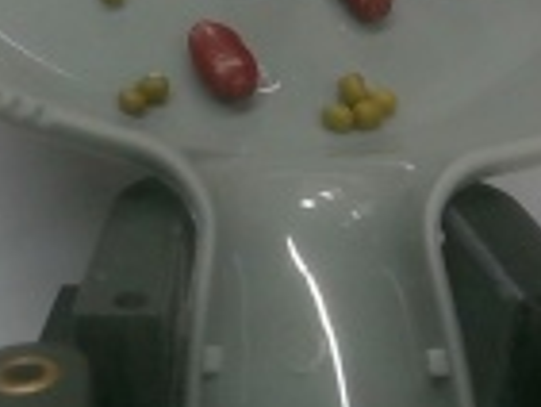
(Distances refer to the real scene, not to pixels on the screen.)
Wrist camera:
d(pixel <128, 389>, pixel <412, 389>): 1 inch
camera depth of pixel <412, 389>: 3 inches
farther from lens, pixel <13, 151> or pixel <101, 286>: pixel <13, 151>
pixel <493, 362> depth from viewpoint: 3 inches
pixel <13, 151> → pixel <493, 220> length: 4 inches
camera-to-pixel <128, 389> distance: 3 inches
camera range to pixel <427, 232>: 3 inches
